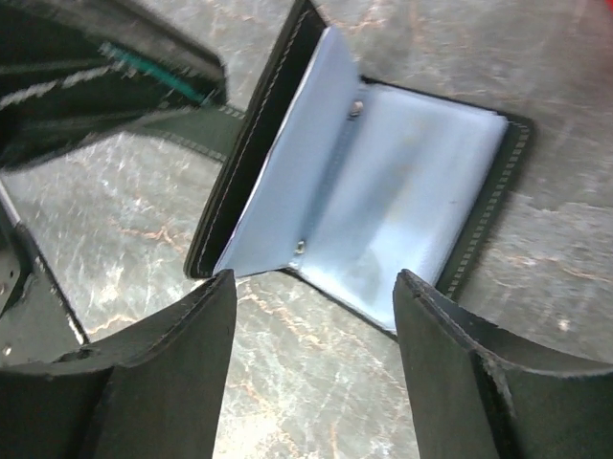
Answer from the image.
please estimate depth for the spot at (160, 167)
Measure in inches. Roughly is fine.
11
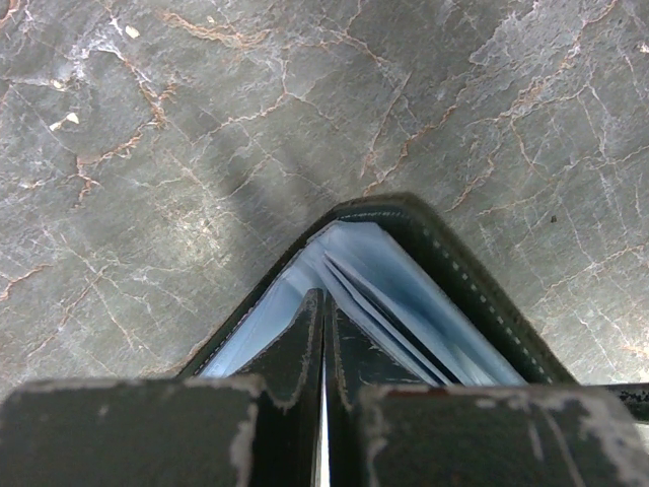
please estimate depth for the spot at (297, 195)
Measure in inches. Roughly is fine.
6
